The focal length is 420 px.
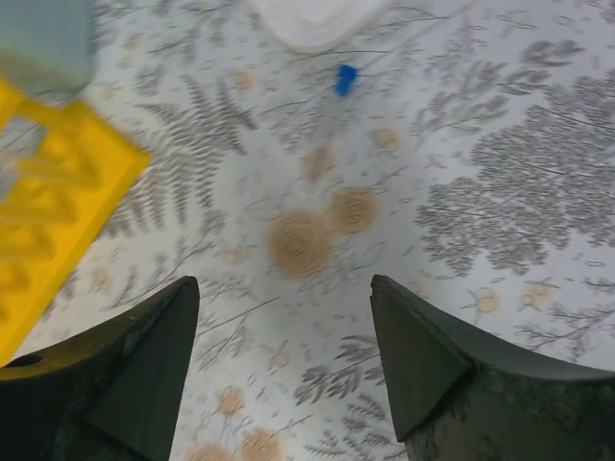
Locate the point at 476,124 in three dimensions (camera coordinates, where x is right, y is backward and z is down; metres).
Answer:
(0.103, -0.259, -0.065)

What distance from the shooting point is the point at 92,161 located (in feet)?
0.956

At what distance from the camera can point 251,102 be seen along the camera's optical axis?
0.286 metres

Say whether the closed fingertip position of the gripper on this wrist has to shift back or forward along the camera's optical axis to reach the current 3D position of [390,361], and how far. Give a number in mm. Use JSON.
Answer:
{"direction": "back", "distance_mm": 25}

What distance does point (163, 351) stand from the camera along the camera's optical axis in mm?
107

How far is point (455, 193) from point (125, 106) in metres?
0.242

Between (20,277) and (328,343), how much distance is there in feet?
0.769

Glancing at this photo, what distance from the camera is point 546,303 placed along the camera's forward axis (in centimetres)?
24.8

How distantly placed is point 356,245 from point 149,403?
0.190m

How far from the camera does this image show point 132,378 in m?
0.085

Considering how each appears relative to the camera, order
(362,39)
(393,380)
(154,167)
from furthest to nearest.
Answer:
(154,167) → (362,39) → (393,380)

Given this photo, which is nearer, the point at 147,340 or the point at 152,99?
the point at 147,340

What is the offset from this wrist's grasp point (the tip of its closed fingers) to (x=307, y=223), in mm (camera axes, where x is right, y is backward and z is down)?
(8, -127, -25)

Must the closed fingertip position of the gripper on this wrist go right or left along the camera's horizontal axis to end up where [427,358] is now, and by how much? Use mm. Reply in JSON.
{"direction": "right", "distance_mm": 35}

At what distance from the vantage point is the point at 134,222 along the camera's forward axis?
0.299 meters

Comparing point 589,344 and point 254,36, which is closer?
point 589,344

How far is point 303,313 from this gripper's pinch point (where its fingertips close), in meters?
0.130

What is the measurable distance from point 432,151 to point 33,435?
251mm

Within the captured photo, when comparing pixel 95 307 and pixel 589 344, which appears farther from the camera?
pixel 95 307

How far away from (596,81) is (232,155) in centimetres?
22.6

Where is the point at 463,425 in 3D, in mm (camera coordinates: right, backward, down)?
(27, -73, 34)

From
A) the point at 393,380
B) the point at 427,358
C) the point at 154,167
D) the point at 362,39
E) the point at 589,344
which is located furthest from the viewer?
the point at 154,167

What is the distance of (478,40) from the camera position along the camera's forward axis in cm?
26.1

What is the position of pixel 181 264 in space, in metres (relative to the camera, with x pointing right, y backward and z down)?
(-0.090, -0.291, 0.024)

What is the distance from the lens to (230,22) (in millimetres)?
292

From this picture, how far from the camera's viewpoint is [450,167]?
0.261 m

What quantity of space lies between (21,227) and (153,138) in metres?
0.122
